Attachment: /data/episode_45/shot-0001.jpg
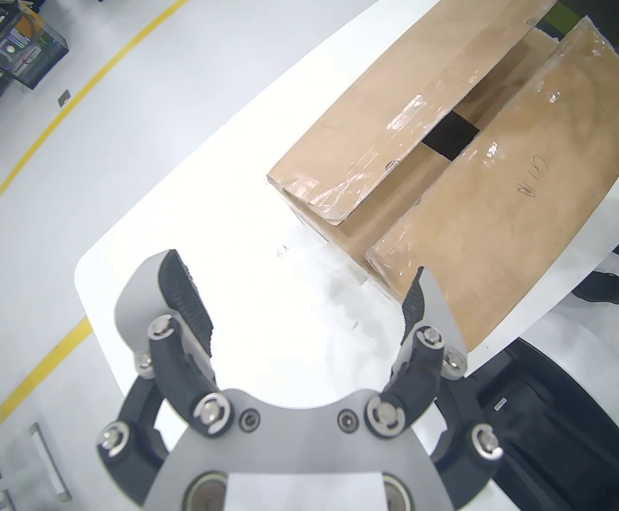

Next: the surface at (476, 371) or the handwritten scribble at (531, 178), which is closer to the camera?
handwritten scribble at (531, 178)
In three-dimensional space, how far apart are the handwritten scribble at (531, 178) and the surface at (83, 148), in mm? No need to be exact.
2049
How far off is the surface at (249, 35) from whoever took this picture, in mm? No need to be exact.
1227
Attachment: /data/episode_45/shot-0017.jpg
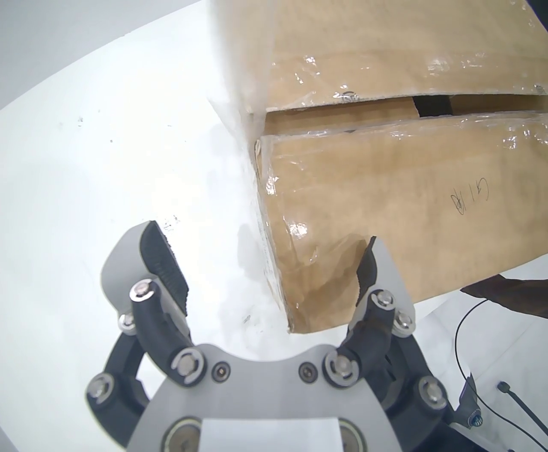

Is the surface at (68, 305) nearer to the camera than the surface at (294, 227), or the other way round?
surface at (294, 227)
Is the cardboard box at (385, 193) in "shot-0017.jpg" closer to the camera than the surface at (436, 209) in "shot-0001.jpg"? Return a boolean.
True
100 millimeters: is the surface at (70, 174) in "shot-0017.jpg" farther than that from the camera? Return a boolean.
True
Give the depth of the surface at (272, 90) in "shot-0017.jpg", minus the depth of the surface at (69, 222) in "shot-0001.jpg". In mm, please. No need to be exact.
-1166
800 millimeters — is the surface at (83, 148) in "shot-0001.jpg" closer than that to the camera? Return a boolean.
False
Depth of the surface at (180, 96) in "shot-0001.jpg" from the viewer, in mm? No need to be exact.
1252
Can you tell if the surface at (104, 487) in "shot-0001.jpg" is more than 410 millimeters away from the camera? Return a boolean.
True
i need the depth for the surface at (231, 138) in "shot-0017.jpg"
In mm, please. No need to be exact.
282
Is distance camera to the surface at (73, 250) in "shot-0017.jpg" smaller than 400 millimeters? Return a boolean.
True
